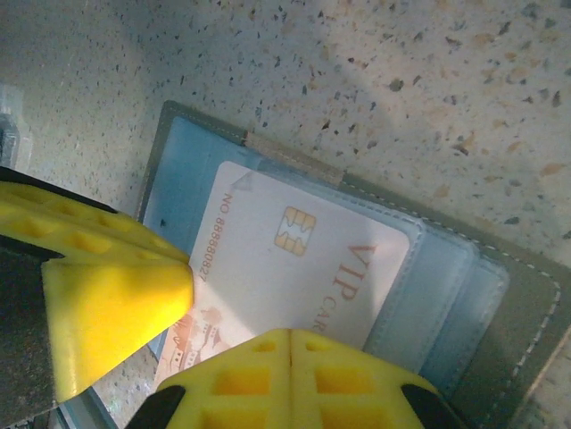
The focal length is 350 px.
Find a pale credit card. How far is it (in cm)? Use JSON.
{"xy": [282, 258], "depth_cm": 9.4}
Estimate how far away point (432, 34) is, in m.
0.085
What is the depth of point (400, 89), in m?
0.090
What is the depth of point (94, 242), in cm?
9.0
